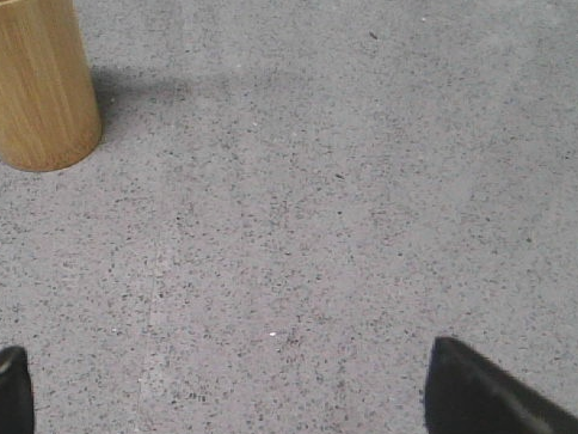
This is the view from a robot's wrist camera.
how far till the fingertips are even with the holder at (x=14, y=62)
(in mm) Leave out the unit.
257
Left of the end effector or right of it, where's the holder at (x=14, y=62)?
left
